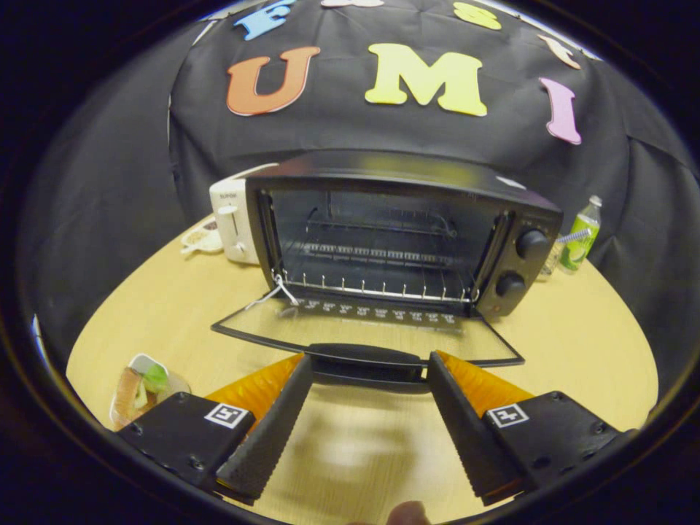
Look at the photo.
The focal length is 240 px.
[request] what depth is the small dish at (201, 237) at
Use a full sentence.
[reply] In this image, the depth of the small dish at (201, 237) is roughly 45.6 cm.
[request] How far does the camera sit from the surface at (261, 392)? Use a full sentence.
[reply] The image puts the surface at (261, 392) at a depth of 9.2 cm.
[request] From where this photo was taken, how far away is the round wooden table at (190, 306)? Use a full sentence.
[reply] Looking through the camera, the round wooden table at (190, 306) is about 30.8 cm away.
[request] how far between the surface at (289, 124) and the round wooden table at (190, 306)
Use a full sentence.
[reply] The estimated distance from the round wooden table at (190, 306) to the surface at (289, 124) is 57.5 cm.
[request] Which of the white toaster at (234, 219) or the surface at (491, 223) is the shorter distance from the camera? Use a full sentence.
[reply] When the white toaster at (234, 219) and the surface at (491, 223) are compared by distance to the camera, the closer is the surface at (491, 223).
